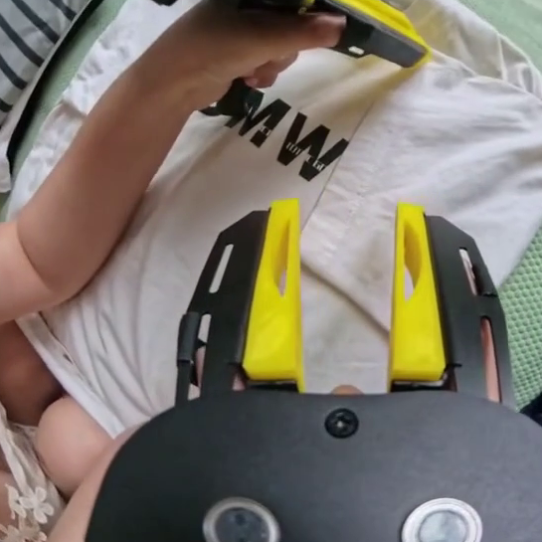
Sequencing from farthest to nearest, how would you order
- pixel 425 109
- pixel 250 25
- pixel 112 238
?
pixel 112 238, pixel 425 109, pixel 250 25

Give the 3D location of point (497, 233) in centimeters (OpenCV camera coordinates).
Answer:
(19.3, -2.5, 18.3)

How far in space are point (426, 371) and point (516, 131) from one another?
0.272m

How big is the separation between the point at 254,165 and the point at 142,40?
0.271 m

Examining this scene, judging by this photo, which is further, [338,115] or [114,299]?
[114,299]

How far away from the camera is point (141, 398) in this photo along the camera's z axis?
0.290m

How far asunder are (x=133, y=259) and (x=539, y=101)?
46.8cm

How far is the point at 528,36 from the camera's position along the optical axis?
158 millimetres

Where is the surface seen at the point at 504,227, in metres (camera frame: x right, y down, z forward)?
(0.201, -0.030, 0.181)

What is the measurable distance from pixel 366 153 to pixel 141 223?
0.236 meters

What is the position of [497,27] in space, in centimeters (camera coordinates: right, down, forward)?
(26.2, -29.5, 16.9)

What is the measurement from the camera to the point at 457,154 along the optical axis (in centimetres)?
19.3

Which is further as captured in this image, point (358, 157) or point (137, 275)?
point (137, 275)

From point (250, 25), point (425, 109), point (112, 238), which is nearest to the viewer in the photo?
point (250, 25)

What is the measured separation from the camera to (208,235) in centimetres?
26.0

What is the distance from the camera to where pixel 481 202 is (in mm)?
188

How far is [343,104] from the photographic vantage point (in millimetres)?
222

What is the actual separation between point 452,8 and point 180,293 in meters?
0.416

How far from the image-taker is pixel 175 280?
271 millimetres

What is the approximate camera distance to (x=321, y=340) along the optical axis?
234 millimetres

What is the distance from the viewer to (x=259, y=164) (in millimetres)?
245

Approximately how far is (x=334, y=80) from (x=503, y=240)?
0.225 meters
